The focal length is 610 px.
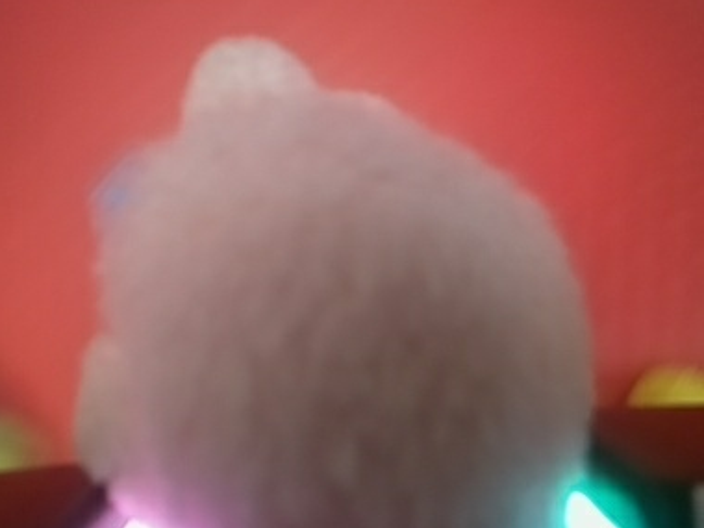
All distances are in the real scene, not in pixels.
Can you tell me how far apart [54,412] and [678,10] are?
0.188 metres

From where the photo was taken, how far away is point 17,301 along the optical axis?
0.485 ft

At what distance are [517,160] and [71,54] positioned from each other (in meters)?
0.113

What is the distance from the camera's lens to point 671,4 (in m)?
0.153

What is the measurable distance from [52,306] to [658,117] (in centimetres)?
15.9

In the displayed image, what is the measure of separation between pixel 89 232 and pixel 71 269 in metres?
0.010

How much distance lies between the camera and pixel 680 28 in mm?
154

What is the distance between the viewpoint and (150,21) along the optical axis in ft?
0.487

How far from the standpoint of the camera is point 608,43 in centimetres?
15.3

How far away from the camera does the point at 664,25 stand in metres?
0.153

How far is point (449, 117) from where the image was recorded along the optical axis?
0.151m

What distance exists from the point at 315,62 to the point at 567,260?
7.9 cm

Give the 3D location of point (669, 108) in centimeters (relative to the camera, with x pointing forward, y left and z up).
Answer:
(15.4, -8.1, 4.0)

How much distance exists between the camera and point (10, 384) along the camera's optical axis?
0.148m

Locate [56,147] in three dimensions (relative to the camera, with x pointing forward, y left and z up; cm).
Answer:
(14.8, 7.2, 2.9)

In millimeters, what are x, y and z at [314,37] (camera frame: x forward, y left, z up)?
(150, 9, 55)

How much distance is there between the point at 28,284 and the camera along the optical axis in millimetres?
148

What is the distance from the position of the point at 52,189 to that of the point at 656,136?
0.496 ft
